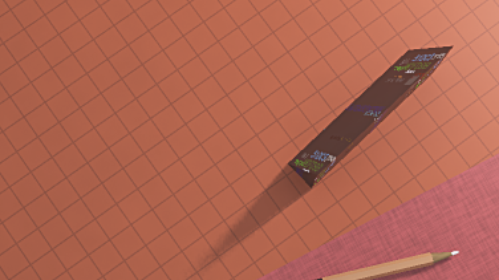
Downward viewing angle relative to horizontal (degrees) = 79°
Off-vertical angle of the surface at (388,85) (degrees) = 21°
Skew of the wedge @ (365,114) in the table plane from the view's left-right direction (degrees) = 43°
